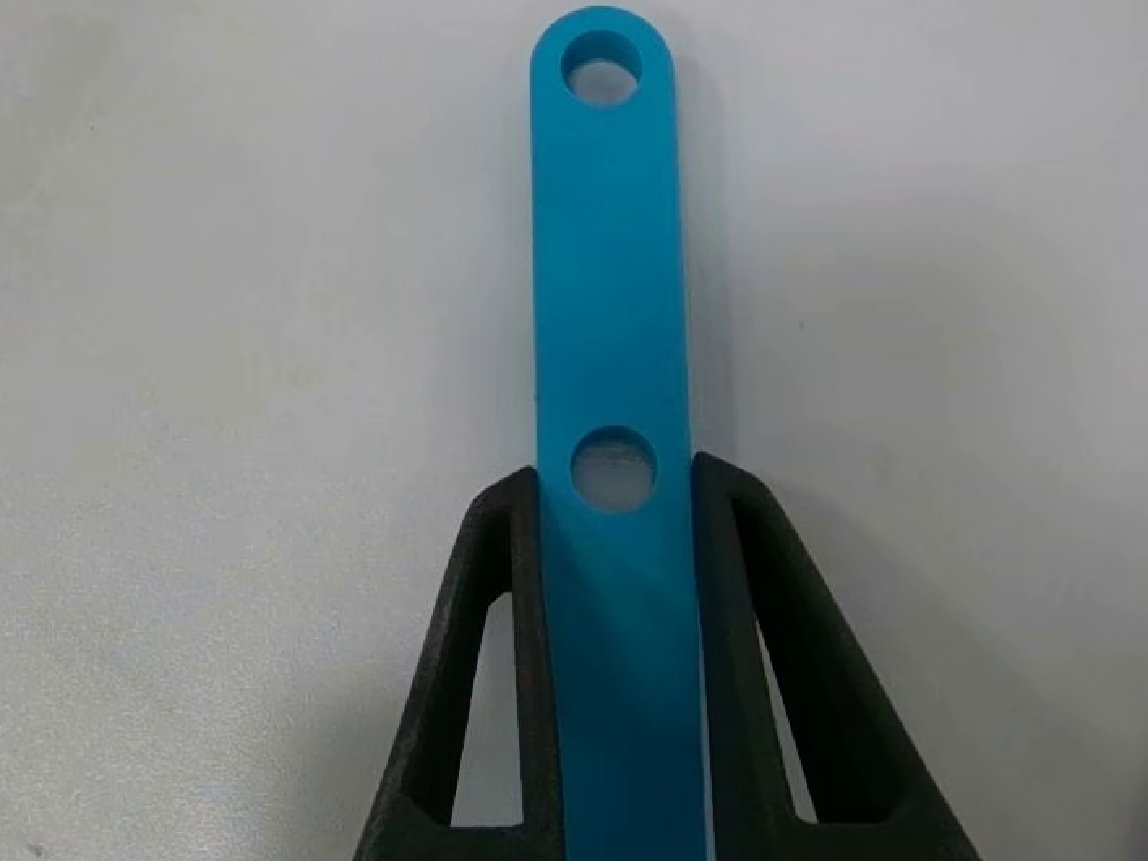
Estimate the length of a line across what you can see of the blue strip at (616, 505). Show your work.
Actual size ≈ 1.7 cm
Edges: (542, 509), (690, 503)
Apparent size = √((690 - 542)² + (509 - 503)²) = 148 px
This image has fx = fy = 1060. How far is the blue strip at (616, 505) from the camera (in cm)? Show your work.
Depth = focal length · actual size / apparent size = 1060 · 1.7 / 148 = 12.2 cm
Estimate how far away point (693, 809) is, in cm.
11.6
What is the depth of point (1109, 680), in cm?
12.6
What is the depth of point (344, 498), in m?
0.128
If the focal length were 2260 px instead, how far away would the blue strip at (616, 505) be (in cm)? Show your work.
Depth = focal length · actual size / apparent size = 2260 · 1.7 / 148 = 26.0 cm
